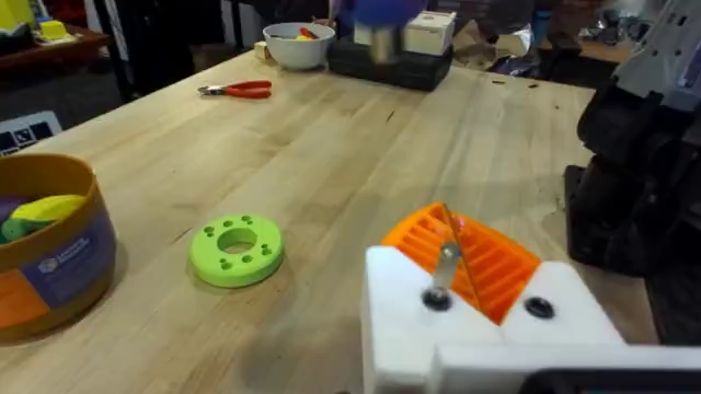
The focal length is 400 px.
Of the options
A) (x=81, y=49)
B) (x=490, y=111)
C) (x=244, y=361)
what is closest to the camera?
(x=244, y=361)

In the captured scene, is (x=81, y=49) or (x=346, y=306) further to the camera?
(x=81, y=49)

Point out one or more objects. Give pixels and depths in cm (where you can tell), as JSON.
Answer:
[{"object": "screw", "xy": [443, 273]}, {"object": "white bowl", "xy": [296, 41], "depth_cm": 78.5}, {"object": "white holder", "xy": [481, 322]}]

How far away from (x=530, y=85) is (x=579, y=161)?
32.2 cm

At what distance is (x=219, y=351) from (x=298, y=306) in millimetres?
73

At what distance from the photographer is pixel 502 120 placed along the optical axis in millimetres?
689

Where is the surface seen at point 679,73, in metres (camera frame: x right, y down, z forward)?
(0.262, -0.100, 0.315)

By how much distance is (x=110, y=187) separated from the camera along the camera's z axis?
0.482 metres

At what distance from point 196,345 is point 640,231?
43.0 centimetres

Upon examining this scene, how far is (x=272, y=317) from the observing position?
339 millimetres

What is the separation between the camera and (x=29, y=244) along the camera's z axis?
0.876 ft

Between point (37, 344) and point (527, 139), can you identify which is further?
point (527, 139)

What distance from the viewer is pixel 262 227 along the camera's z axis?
40.2cm

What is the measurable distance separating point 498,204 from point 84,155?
0.546 metres

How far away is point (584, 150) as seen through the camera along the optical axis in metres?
0.615

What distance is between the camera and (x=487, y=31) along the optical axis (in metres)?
1.490

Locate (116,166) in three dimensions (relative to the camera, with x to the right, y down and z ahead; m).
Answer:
(-0.301, -0.045, 0.521)

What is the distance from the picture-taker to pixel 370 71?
2.651 ft
